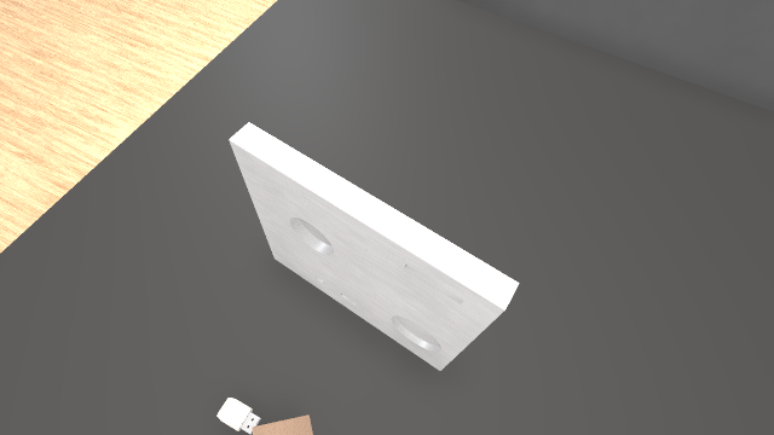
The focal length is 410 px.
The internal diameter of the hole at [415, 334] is 54 millimetres.
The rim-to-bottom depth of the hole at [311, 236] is 10 millimetres.
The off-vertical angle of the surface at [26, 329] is 90 degrees.
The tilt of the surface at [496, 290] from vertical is 90 degrees.
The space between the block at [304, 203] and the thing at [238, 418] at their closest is 130 millimetres.
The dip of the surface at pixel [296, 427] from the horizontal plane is 43 degrees.
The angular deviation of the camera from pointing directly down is 30 degrees.
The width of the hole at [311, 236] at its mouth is 46 millimetres.
